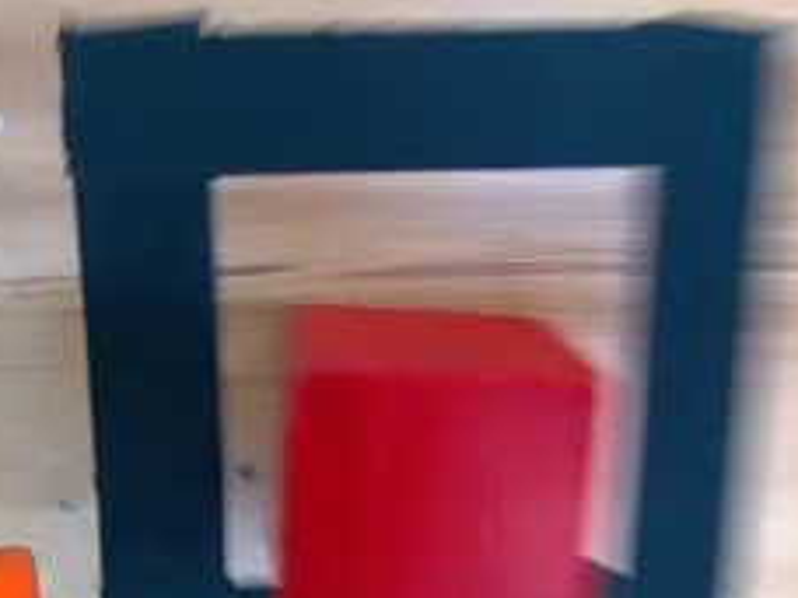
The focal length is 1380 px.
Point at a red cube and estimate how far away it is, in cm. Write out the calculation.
Pixel: (442, 428)
Opposite edges: (285, 491), (586, 491)
Span in the image = 586 - 285 = 301 px
Actual span: about 3.8 cm
Distance from the camera = focal length * actual span / span in the image = 1380 * 3.8 / 301 = 17.4 cm
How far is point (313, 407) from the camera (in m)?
0.169
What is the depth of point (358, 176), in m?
0.198
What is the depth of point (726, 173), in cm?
20.2
